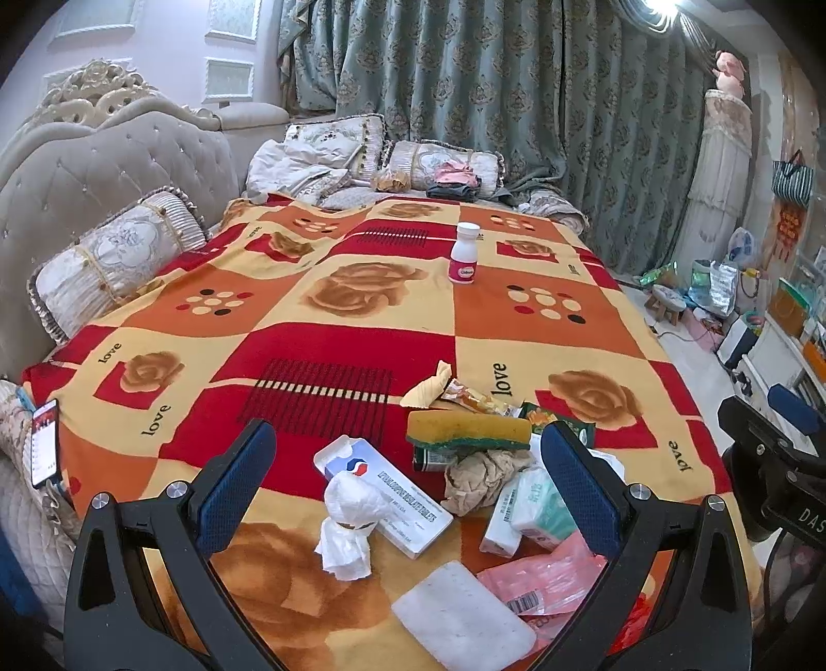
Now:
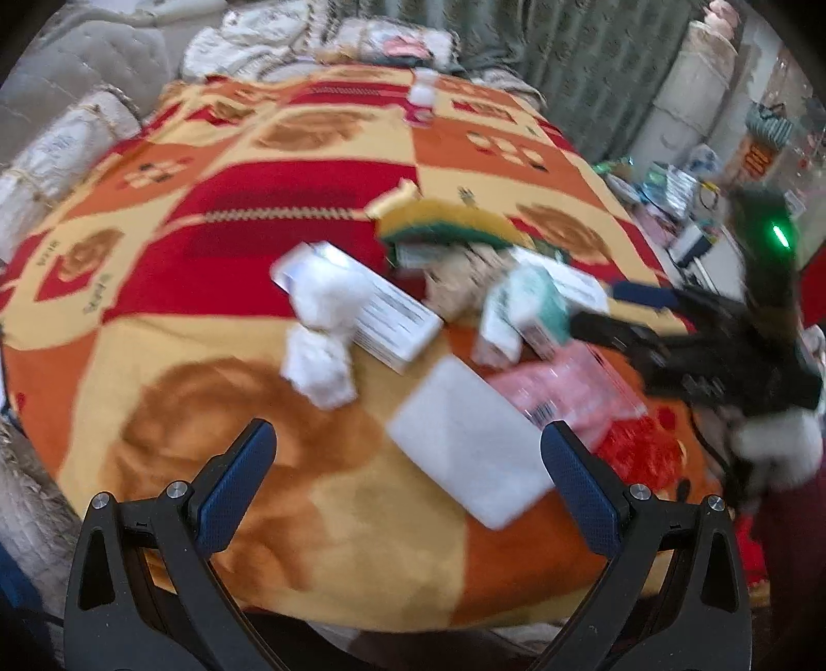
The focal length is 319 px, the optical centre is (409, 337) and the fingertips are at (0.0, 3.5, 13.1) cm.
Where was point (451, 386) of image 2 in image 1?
[448, 584]
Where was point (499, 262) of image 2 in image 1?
[512, 465]
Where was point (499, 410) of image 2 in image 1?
[482, 603]
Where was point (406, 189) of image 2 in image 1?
[441, 375]
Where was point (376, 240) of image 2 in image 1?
[406, 439]
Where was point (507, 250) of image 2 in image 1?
[522, 451]
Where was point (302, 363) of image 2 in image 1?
[330, 547]
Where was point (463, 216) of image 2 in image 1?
[482, 429]
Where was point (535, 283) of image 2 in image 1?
[540, 491]
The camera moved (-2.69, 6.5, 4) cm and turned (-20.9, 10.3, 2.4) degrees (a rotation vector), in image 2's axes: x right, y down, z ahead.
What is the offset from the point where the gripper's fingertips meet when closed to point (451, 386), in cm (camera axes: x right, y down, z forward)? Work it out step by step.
Match in image 1: (448, 584)
Lens distortion: too large to triangulate
Estimated depth ≈ 16.4 cm
Right of the camera = (x − centre x) × depth ÷ focal length = (451 − 409) × 16.4 ÷ 319 = 2.2 cm
Down from the camera = (y − centre y) × depth ÷ focal length = (386 − 337) × 16.4 ÷ 319 = 2.5 cm
Offset = (right, down, depth) − fingertips = (2.2, 2.5, 16.4) − (0.0, 3.5, 13.1) = (2.2, -1.0, 3.3) cm
Between the fingers? no
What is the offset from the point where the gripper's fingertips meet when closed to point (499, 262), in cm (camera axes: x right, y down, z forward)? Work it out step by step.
Match in image 1: (512, 465)
Lens distortion: too large to triangulate
Estimated depth ≈ 22.9 cm
Right of the camera ≈ 6.8 cm
Down from the camera ≈ -5.6 cm
Offset = (right, down, depth) − fingertips = (6.8, -5.6, 22.9) − (0.0, 3.5, 13.1) = (6.8, -9.1, 9.8) cm
Between the fingers? no
